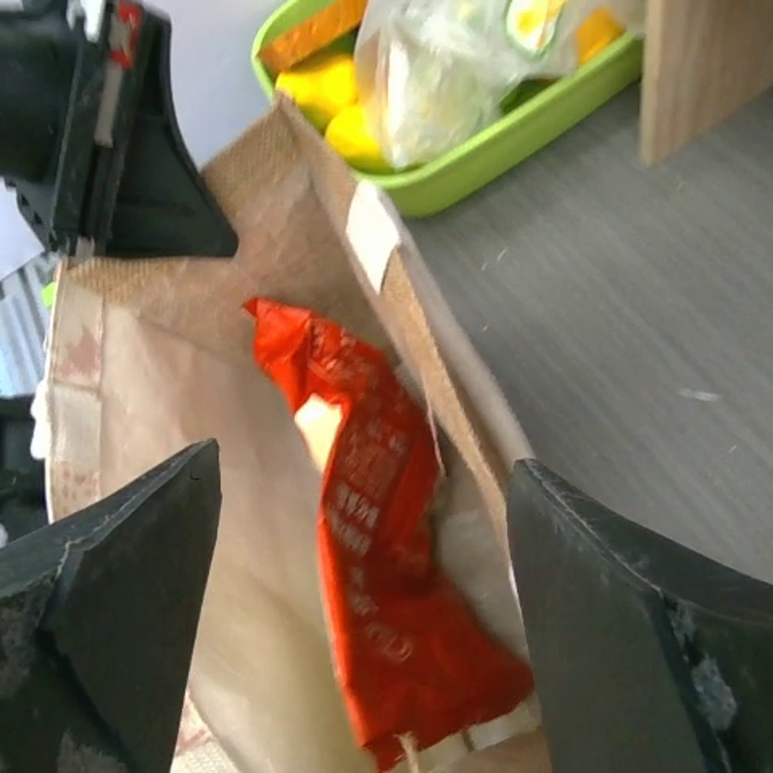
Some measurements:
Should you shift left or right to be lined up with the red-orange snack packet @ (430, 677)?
right
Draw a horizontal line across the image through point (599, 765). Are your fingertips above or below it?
above
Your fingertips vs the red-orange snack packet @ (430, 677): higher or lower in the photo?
higher
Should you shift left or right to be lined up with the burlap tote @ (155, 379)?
left
